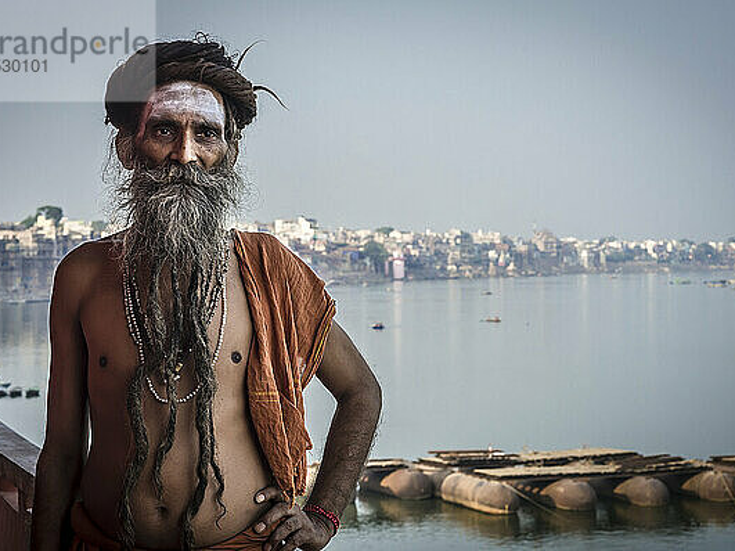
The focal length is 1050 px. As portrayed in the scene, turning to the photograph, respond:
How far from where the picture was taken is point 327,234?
63208mm

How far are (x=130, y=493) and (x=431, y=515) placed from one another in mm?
26872

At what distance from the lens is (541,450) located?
129ft

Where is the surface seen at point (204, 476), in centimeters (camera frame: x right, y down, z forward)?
(-18, 23, 118)

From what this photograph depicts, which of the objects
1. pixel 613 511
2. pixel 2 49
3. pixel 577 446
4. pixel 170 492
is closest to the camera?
pixel 170 492

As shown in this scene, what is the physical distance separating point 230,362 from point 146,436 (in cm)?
13

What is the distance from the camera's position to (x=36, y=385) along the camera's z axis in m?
40.6

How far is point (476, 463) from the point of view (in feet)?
102

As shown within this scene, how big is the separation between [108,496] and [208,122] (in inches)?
18.0

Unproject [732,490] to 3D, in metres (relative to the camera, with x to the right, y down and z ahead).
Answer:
(10.73, 6.32, 30.99)

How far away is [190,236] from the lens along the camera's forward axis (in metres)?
1.23

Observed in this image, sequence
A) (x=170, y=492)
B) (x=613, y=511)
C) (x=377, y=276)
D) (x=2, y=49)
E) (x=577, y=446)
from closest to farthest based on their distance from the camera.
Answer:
(x=170, y=492) < (x=2, y=49) < (x=613, y=511) < (x=577, y=446) < (x=377, y=276)

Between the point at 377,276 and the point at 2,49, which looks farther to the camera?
the point at 377,276

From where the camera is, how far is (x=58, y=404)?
1.27 meters

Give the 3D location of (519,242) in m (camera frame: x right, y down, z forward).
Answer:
(11.06, -2.36, 76.55)

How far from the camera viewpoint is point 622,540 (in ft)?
81.2

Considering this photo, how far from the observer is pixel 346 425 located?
1313 millimetres

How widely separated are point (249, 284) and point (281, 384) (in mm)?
124

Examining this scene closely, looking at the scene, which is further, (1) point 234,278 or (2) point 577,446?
(2) point 577,446

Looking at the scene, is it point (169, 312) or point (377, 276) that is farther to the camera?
point (377, 276)

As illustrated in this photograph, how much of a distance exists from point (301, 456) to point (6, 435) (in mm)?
1090

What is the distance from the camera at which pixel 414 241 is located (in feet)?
228

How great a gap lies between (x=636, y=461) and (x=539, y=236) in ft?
153
